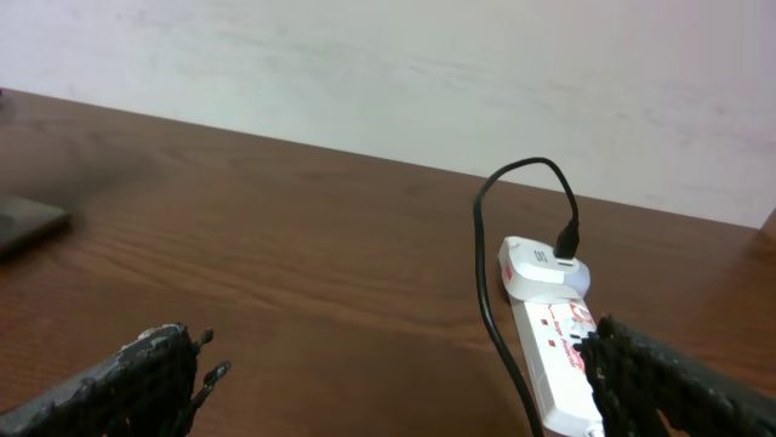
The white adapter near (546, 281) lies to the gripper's right.
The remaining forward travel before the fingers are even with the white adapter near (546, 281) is twenty-two centimetres.
